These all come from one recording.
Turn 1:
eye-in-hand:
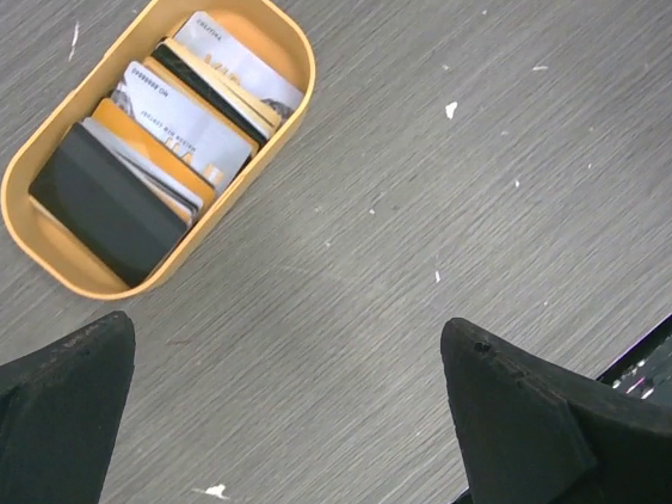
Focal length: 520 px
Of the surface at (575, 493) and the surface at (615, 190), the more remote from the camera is the surface at (615, 190).
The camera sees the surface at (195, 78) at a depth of 295 millimeters.
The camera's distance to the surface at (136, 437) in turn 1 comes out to 303 millimeters.
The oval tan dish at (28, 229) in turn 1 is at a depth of 270 millimeters.
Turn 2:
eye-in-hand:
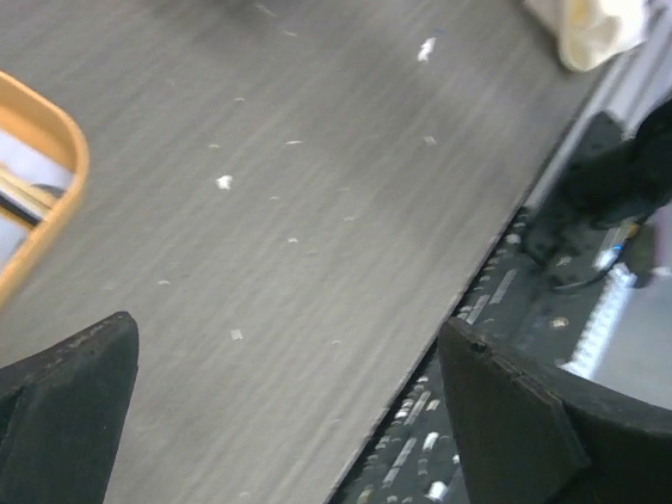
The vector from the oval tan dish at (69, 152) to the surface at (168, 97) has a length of 86 millimeters.
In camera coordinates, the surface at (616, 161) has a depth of 439 millimeters.
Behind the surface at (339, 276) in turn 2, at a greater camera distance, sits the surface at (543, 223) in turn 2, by 86 millimeters.
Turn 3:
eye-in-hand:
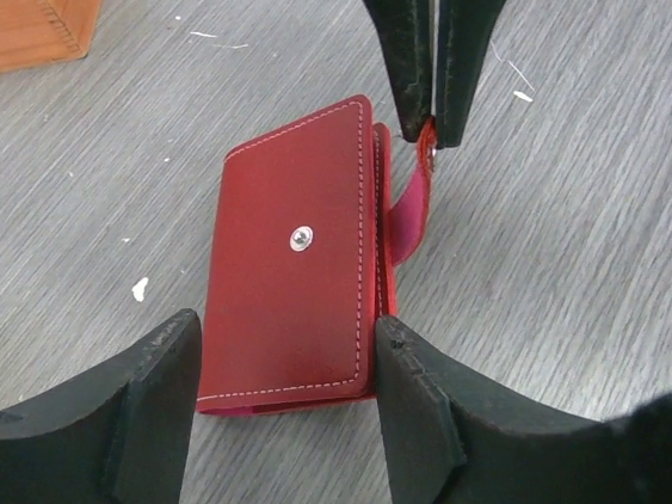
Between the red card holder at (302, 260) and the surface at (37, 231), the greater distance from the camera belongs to the surface at (37, 231).
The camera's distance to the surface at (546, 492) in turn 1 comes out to 88 millimeters.
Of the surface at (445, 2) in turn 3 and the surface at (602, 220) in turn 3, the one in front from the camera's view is the surface at (445, 2) in turn 3.
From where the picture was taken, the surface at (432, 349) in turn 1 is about 326 millimeters away.
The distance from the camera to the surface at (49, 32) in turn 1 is 308 millimeters.
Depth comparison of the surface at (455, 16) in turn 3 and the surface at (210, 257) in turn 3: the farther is the surface at (210, 257) in turn 3.
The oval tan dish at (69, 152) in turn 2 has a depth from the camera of 297 millimeters.
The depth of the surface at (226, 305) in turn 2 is 335 millimeters.
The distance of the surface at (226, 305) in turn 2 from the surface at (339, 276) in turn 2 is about 86 millimeters.
